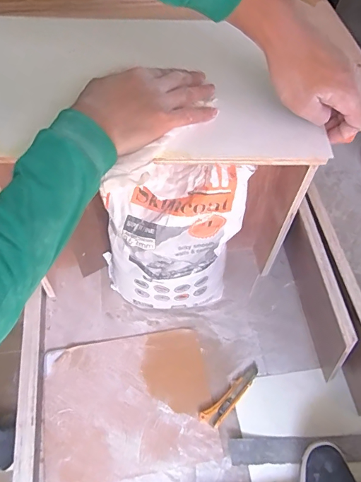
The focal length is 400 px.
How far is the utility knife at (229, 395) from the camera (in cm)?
81.2
